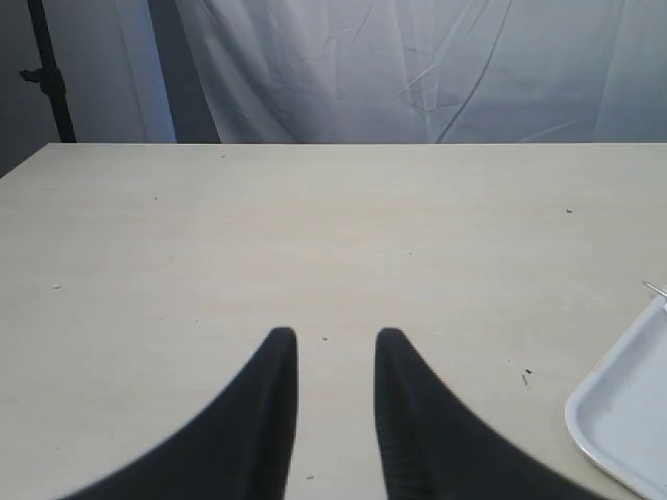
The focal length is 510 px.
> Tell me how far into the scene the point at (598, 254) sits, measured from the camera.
around 445 mm
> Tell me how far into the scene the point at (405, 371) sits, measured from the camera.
around 94 mm
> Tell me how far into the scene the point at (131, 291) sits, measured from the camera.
around 415 mm
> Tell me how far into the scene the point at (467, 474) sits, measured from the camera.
around 64 mm
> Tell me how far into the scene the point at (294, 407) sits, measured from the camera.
around 114 mm
